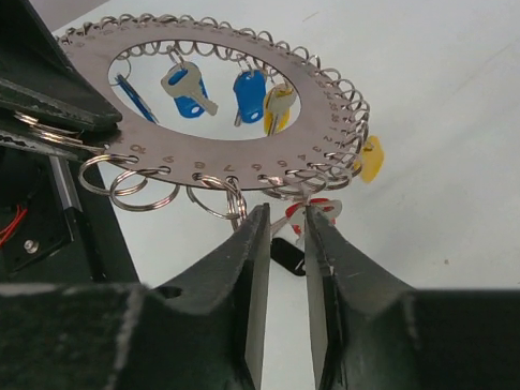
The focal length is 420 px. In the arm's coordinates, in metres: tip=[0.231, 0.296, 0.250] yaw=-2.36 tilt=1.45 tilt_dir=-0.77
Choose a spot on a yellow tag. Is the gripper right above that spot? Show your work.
Yellow tag: pixel (281, 91)
Going straight down, the gripper lands at: (345, 336)
Error right in the image ≈ -0.011 m
Error up in the image ≈ 0.093 m
Image right, in the arm's axes = (cos(yaw), sin(yaw)) = (cos(-2.36), sin(-2.36)) = (-0.710, -0.704)
Image up, in the arm's axes = (-sin(yaw), cos(yaw)) = (0.704, -0.710)
Move = error right * image right + error up * image up = -0.011 * (-0.710, -0.704) + 0.093 * (0.704, -0.710) = (0.073, -0.058) m
New position = tip + move = (0.231, 0.296) + (0.073, -0.058) = (0.304, 0.238) m
Length of the move = sqrt(0.073^2 + (-0.058)^2) = 0.093 m
Lined up (within 0.02 m)? 0.093 >= 0.02, so no
